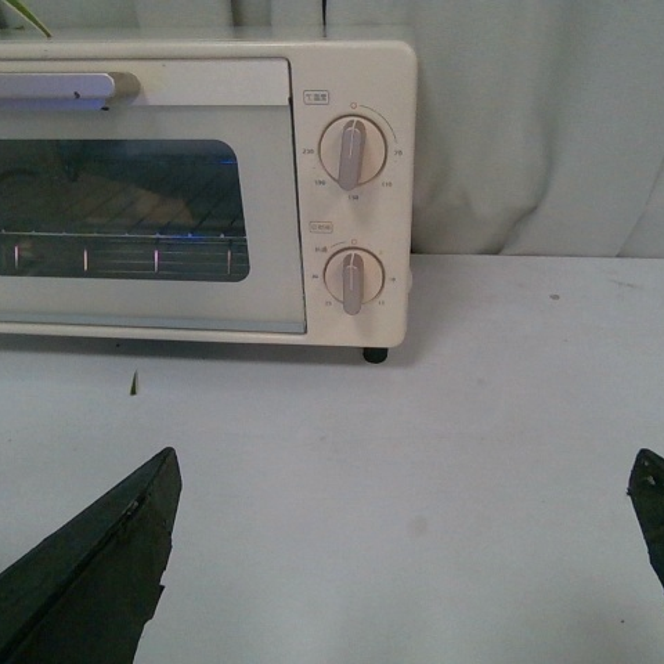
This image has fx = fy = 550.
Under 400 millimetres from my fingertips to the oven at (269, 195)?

Yep.

